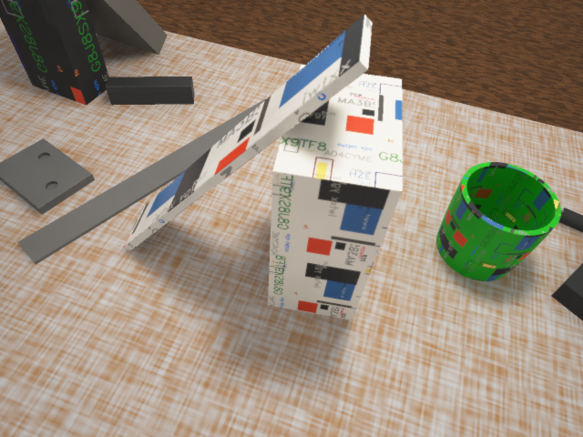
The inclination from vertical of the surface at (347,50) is 39°.
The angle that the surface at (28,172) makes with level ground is 0°.
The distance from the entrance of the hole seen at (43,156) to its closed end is 0.3 cm.
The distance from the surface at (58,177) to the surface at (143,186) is 7.5 cm.
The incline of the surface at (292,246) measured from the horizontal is 90°.
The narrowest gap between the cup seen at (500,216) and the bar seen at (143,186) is 21.1 cm.
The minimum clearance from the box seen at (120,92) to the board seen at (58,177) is 8.1 cm.
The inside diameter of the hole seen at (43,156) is 1.1 cm.
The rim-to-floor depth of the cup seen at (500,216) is 6.6 cm.
